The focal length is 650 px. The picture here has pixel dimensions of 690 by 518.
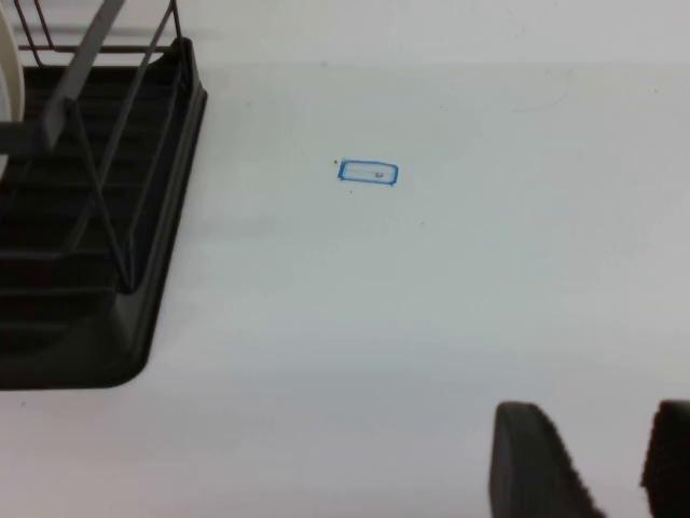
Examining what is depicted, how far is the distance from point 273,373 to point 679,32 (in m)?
0.45

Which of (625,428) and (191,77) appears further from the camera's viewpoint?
(191,77)

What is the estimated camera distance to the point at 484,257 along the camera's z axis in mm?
371

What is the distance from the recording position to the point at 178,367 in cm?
30.5

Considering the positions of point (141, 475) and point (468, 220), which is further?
point (468, 220)

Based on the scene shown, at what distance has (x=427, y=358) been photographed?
12.43 inches

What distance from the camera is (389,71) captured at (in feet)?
1.73

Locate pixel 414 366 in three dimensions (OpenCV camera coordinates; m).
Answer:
(0.034, 0.044, 0.311)

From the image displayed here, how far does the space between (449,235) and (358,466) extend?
0.16 metres

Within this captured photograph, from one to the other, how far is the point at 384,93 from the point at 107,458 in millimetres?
340

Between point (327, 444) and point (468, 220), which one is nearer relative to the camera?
point (327, 444)

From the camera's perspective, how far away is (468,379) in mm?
308

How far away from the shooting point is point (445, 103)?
0.49 metres

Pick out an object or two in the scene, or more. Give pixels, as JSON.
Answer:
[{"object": "rack", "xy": [97, 270]}]

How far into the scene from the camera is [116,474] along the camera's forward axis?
0.869 feet

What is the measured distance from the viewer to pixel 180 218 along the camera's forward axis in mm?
382

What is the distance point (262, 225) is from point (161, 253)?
2.47 inches

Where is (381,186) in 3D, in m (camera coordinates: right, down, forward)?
(0.024, -0.055, 0.417)
